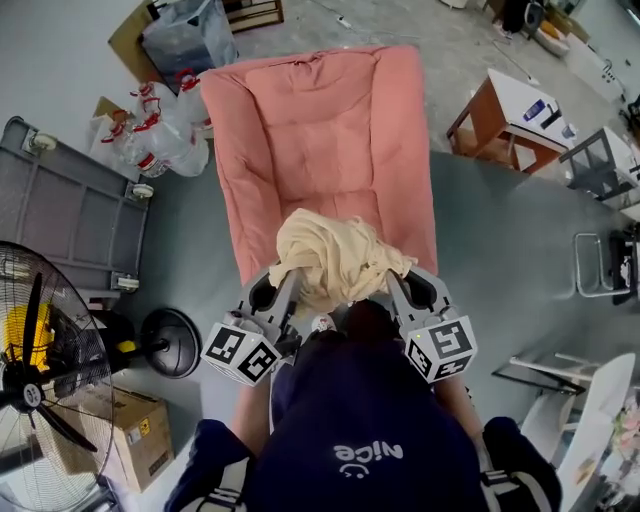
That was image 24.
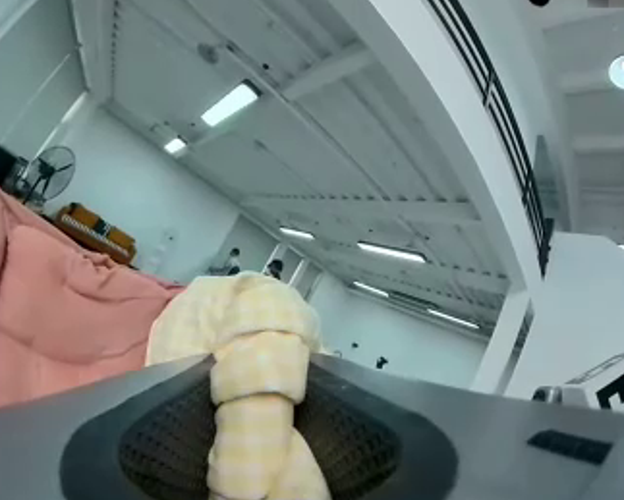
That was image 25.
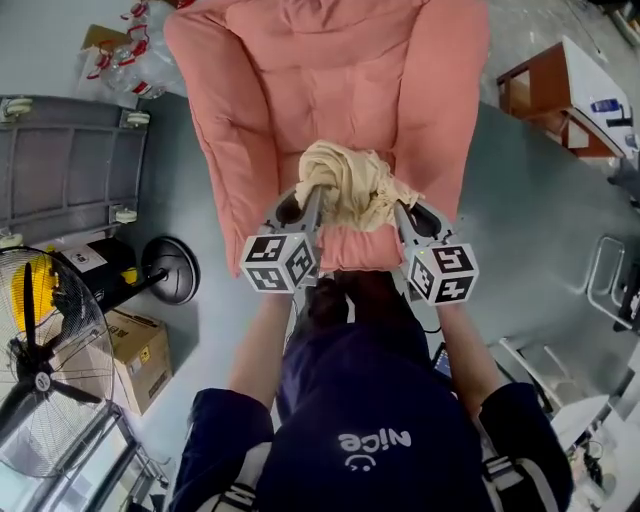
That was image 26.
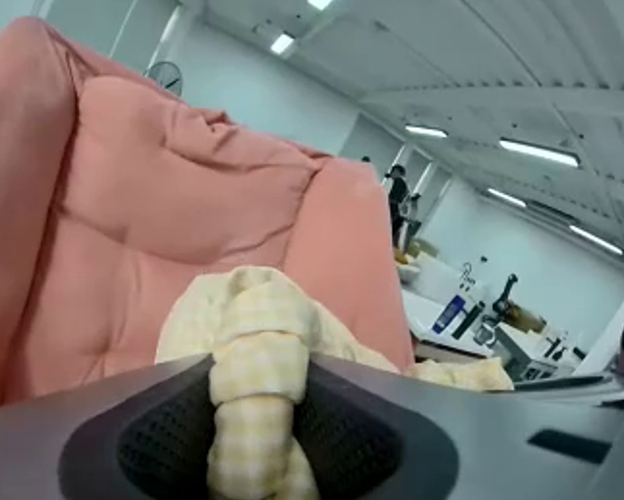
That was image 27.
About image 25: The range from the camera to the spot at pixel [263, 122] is 3.16 m.
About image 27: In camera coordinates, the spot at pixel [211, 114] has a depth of 0.37 m.
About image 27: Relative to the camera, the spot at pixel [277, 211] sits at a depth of 0.44 m.
